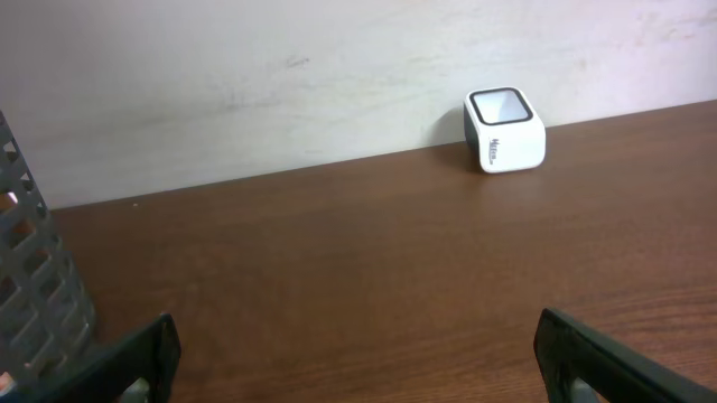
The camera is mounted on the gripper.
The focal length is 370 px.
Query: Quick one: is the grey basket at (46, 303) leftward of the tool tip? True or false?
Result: True.
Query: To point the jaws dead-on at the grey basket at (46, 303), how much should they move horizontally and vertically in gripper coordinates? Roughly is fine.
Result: Left: 22 cm, down: 11 cm.
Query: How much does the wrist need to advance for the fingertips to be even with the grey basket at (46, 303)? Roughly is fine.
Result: 13 cm.
